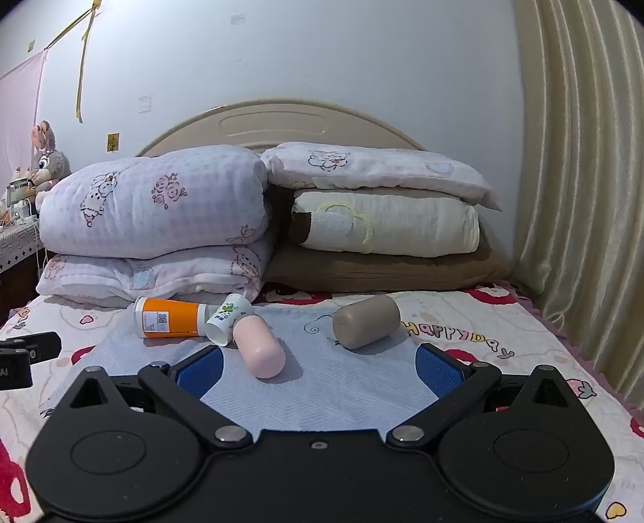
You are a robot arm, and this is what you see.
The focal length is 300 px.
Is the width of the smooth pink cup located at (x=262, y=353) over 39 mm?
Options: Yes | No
Yes
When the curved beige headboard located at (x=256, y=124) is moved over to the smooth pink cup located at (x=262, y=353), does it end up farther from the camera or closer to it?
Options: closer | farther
closer
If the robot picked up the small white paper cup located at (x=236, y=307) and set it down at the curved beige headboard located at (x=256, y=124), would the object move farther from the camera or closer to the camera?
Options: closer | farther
farther
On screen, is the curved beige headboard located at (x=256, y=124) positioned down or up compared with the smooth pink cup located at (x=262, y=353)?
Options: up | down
up
